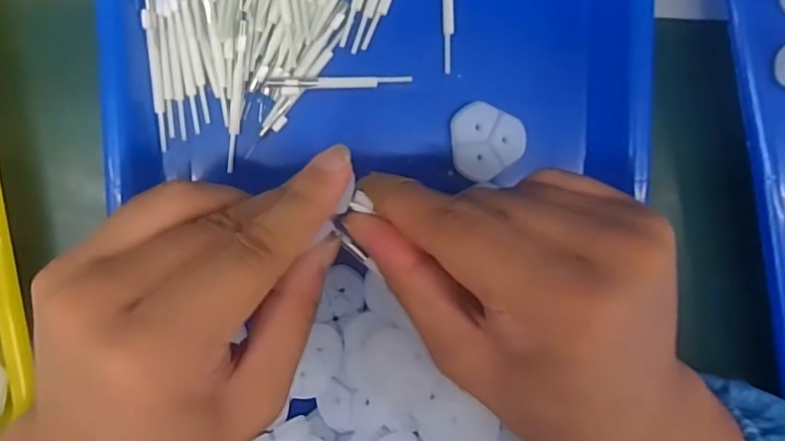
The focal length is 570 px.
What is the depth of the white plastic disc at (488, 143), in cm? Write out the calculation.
Edge pixels: (484, 101), (484, 184)
Real size ~ 4.1 cm
Size in pixels = 184 - 101 = 83 px
Distance from the camera = focal length * real size / size in pixels = 570 * 4.1 / 83 = 28.2 cm
